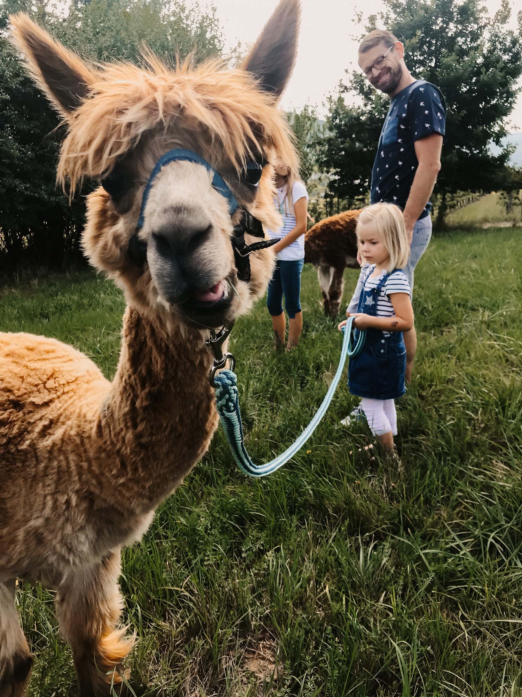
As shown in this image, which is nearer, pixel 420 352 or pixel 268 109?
pixel 268 109

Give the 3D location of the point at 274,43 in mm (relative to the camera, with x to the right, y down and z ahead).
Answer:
(42, -984, 1423)

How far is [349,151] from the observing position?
1681cm

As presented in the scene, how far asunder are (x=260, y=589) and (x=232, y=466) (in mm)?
841

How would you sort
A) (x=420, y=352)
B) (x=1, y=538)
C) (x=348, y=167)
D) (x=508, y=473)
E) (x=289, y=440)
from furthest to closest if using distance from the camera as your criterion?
(x=348, y=167), (x=420, y=352), (x=289, y=440), (x=508, y=473), (x=1, y=538)

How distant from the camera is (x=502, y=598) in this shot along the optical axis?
162 centimetres

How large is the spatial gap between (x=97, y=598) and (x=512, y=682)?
4.44 feet

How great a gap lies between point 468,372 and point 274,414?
1.37 m

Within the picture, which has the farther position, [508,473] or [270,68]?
[508,473]

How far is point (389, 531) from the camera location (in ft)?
6.61

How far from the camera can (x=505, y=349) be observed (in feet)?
10.9

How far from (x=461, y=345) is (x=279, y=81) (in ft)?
9.31

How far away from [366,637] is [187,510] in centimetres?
105

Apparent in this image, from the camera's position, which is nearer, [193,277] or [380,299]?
[193,277]

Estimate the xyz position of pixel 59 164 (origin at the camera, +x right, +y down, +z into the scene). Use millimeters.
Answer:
(-605, -553, 1326)

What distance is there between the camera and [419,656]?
1.48 metres

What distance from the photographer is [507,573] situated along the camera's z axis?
1.73m

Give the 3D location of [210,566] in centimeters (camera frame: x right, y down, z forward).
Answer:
(-22, 95, 192)

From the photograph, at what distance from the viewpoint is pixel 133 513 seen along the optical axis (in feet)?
4.41

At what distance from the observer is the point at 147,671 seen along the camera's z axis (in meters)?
1.57

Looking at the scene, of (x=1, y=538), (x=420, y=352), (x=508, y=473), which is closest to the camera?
(x=1, y=538)

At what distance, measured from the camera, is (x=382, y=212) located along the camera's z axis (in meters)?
2.22

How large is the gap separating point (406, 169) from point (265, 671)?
107 inches
